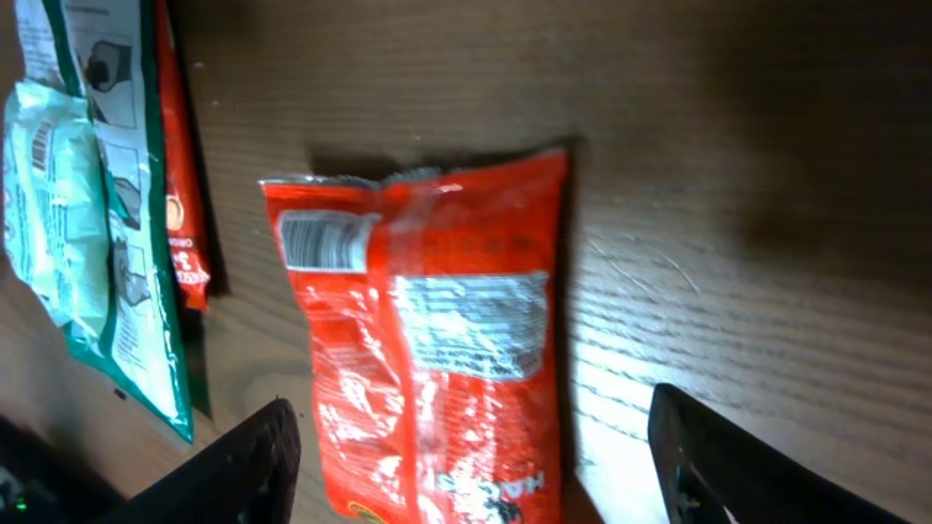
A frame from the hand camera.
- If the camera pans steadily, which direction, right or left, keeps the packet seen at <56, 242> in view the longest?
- Left.
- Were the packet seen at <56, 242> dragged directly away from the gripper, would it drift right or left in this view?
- Left.
